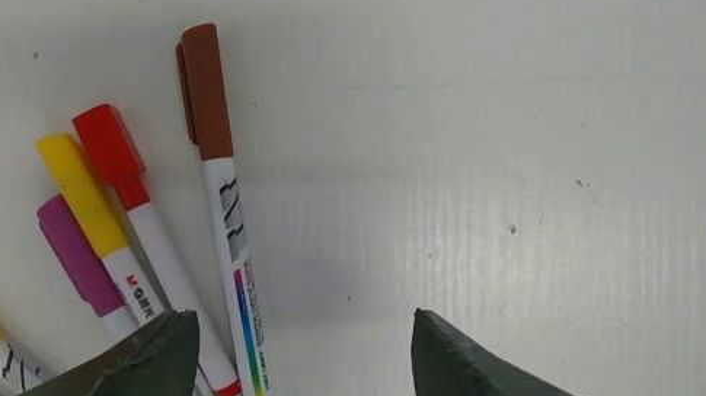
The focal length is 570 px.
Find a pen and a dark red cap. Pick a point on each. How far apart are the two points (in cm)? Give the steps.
Pen: pixel (200, 51), depth ≈ 17.8 cm
Dark red cap: pixel (115, 159), depth ≈ 18.2 cm
Difference across the image ≈ 4.3 cm
Depth difference = 18.2 - 17.8 = 0.4 cm
Straight-line distance = sqrt(difference across the image^2 + depth difference^2) = sqrt(4.3^2 + 0.4^2) = 4.3 cm
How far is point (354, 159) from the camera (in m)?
0.192
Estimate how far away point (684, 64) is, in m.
0.188
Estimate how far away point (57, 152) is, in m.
0.179
